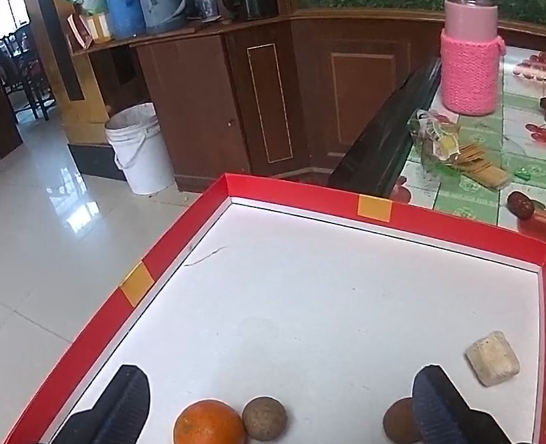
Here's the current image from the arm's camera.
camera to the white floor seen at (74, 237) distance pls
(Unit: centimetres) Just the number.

174.6

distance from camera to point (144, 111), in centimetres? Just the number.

185.8

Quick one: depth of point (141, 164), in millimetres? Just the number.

1826

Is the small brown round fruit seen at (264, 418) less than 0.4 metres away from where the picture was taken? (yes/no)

Yes.

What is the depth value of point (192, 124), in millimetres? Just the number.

1616

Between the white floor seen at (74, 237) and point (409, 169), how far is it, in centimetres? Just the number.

171.8

